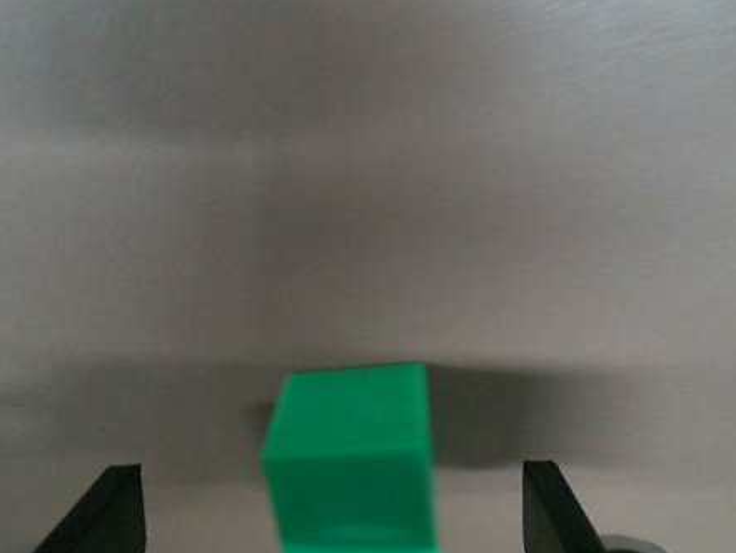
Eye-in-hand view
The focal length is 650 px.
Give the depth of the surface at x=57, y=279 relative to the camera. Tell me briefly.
The camera depth at the surface at x=57, y=279 is 0.161 m.
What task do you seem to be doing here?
Picking up or placing a green block
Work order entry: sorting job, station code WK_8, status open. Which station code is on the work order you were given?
The station code on the work order is WK_8.
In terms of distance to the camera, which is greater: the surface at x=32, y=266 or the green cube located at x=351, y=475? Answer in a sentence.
Of the surface at x=32, y=266 and the green cube located at x=351, y=475, the more remote from the camera is the surface at x=32, y=266.
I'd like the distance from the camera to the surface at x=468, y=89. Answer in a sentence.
The z-distance from the camera to the surface at x=468, y=89 is 0.137 m.
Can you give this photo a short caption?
Green block between gripper fingers
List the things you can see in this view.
Green block, two dark gripper fingers, grey surface
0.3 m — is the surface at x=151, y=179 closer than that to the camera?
Yes.
